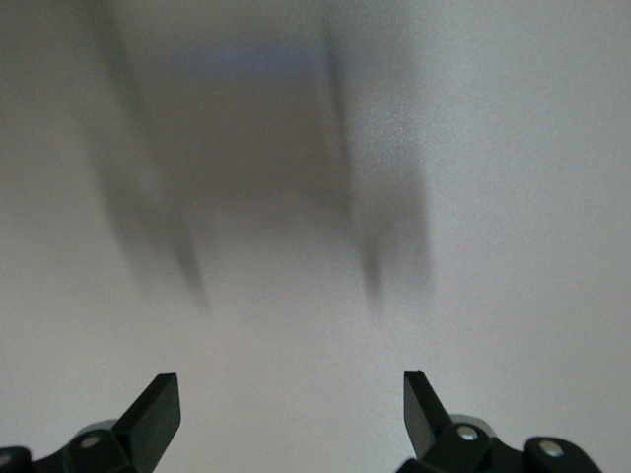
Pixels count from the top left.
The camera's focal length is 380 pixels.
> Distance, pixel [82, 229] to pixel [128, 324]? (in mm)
about 59 mm
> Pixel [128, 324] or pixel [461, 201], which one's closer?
pixel [461, 201]
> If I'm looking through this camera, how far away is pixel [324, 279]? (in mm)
about 197 mm
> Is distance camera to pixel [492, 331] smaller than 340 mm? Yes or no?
yes
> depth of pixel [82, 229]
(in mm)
about 191 mm
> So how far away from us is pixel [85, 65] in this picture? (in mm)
about 161 mm
